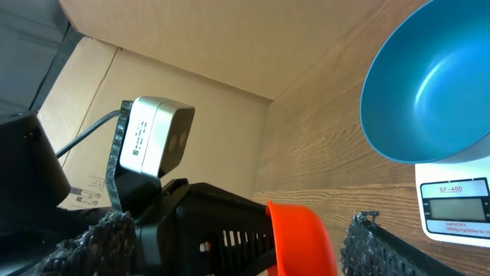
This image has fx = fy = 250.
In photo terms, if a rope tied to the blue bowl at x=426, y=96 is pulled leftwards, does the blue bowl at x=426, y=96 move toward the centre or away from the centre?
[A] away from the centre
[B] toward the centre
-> B
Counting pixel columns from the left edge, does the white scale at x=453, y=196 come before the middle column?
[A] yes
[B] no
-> B
